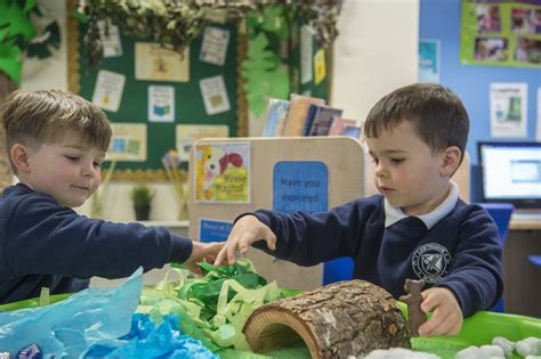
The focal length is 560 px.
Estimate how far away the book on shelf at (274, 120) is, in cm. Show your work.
Edge pixels: (280, 99), (271, 137)
Actual span: about 12.9 cm
Apparent span = sqrt((280 - 271)^2 + (137 - 99)^2) = 39 px
Distance from the camera = focal length * actual span / apparent span = 560 * 12.9 / 39 = 185.2 cm
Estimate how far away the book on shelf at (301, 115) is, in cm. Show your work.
Edge pixels: (308, 96), (298, 136)
Actual span: about 13.6 cm
Apparent span = sqrt((308 - 298)^2 + (136 - 96)^2) = 41 px
Distance from the camera = focal length * actual span / apparent span = 560 * 13.6 / 41 = 185.8 cm
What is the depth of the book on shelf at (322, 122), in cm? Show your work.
Edge pixels: (306, 135), (341, 110)
Actual span: about 14.0 cm
Apparent span = sqrt((341 - 306)^2 + (135 - 110)^2) = 43 px
Distance from the camera = focal length * actual span / apparent span = 560 * 14.0 / 43 = 182.3 cm
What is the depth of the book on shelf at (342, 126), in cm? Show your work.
Edge pixels: (330, 126), (357, 125)
Actual span: about 8.6 cm
Apparent span = sqrt((357 - 330)^2 + (126 - 125)^2) = 27 px
Distance from the camera = focal length * actual span / apparent span = 560 * 8.6 / 27 = 178.4 cm
